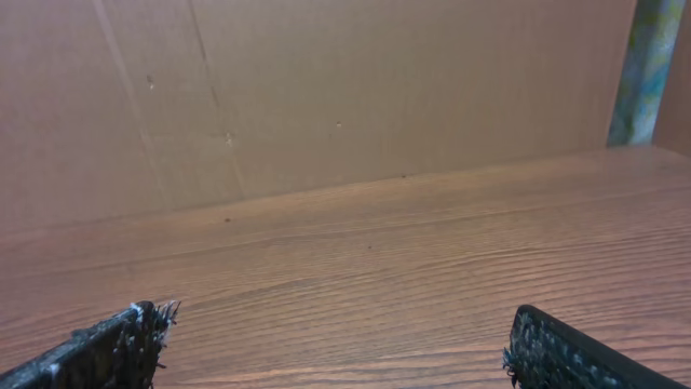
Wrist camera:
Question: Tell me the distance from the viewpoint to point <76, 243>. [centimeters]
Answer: 58.7 cm

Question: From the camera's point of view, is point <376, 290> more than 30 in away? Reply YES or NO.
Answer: NO

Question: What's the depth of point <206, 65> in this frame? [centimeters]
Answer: 55.1 cm

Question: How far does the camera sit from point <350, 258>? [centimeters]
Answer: 43.1 cm

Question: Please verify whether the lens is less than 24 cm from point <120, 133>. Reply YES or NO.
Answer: NO

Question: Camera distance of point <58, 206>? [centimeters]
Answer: 64.8 cm

